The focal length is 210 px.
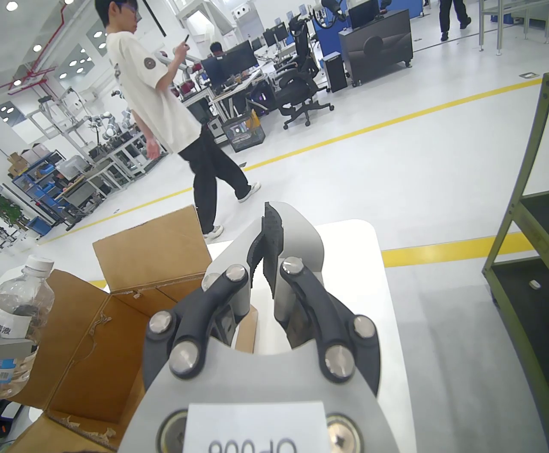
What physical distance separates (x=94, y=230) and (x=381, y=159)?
447.3 centimetres

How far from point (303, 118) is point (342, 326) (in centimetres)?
316.5

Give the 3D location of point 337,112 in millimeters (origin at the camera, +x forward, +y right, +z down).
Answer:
(2497, 926, -1360)

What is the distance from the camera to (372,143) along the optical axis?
5.689 ft

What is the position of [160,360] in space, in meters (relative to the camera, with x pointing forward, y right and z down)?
(0.060, -0.031, 0.042)

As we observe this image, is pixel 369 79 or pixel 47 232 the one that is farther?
pixel 47 232

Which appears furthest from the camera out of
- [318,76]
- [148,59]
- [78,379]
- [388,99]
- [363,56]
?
[318,76]

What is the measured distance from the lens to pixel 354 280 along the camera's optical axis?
0.391 meters

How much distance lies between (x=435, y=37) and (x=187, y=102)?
4.121 meters

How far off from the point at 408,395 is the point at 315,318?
0.322 m

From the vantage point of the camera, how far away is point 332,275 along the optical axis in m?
0.421

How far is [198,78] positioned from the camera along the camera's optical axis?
10.699 ft

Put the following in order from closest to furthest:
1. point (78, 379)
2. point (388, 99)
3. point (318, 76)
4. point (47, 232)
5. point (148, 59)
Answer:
point (78, 379) < point (148, 59) < point (388, 99) < point (318, 76) < point (47, 232)

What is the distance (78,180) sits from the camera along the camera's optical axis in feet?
14.757

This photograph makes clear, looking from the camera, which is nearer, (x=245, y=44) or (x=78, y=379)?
(x=78, y=379)

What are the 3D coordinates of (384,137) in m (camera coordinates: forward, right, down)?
(1.729, 1.060, -0.734)

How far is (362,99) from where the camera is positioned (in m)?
2.464

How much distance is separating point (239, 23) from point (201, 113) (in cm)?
249.1

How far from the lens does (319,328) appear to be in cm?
6.5

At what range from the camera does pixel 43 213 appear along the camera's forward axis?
4.756 m

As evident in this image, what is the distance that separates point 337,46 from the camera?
122.28 inches

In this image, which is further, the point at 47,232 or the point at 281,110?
the point at 47,232

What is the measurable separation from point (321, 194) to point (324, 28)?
2926 millimetres
